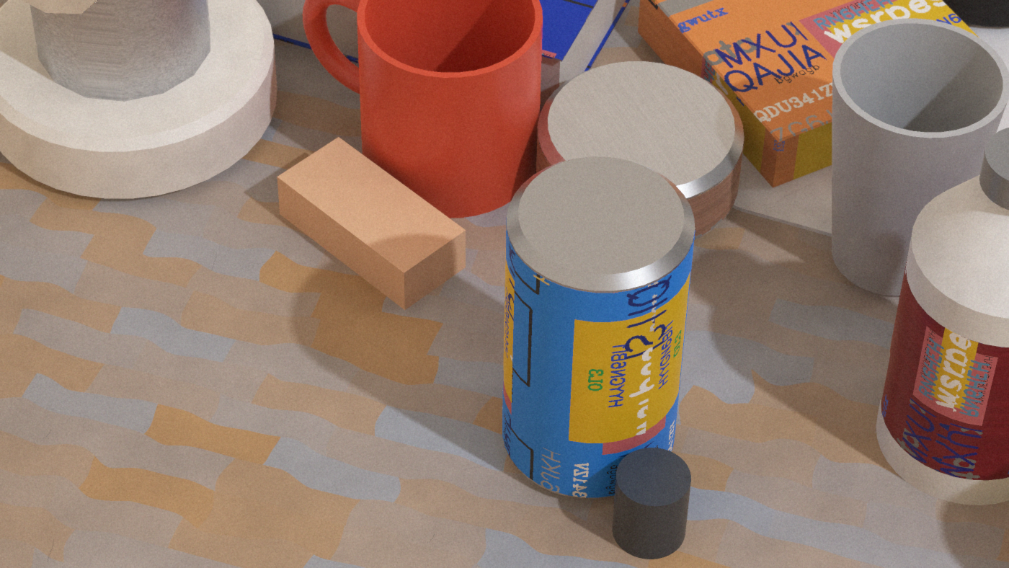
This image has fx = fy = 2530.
- Estimate the distance between the camera and point (x=705, y=170). Measure in cm. A rough figure will do.
- roughly 102 centimeters
- So how far is the cup located at (x=900, y=162) from the cylinder located at (x=651, y=503) in cm? A rough figure will do.
- roughly 17 centimeters
- Measure the straight-line distance from the mug located at (x=441, y=115) to point (x=896, y=32). Measure in cm. A rough figure will do.
- roughly 18 centimeters
- Depth to point (x=16, y=52), please. Measure in cm. A rough figure will do.
- roughly 107 centimeters
- If I'm looking through this camera, how far away is the cylinder located at (x=651, y=503) in cm? A rough figure will do.
- roughly 91 centimeters
